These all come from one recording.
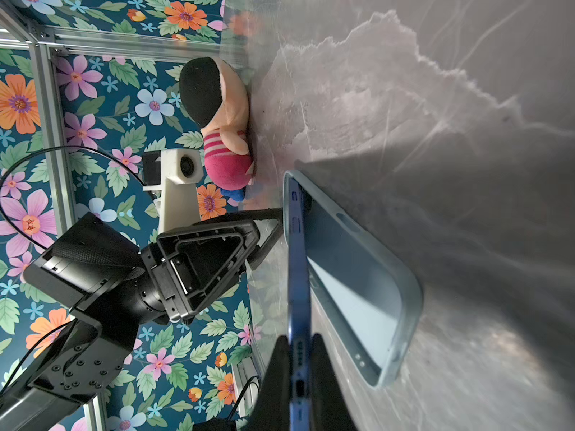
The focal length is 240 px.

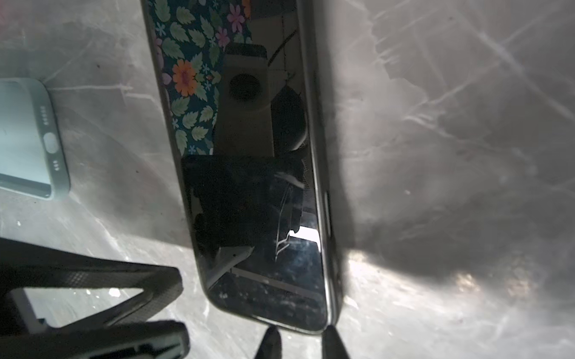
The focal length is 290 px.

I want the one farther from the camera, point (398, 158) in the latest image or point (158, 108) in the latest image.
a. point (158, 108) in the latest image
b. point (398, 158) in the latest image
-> a
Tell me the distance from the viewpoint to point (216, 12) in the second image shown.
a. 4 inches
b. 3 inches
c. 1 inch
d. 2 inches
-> a
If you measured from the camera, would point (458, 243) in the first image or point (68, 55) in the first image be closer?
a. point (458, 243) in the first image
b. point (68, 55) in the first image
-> a
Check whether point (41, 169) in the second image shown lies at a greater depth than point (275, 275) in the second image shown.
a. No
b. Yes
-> b
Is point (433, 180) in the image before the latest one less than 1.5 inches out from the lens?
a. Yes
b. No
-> b
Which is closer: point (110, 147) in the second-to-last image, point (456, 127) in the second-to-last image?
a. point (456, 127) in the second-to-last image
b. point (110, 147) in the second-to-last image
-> a
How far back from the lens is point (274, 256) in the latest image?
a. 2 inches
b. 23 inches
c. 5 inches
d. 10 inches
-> c
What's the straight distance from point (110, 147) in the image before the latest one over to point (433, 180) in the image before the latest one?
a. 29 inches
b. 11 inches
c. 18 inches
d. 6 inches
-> a
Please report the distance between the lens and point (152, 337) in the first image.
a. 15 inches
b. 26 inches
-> b
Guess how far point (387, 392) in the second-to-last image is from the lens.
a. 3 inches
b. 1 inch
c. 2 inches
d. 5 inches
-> d
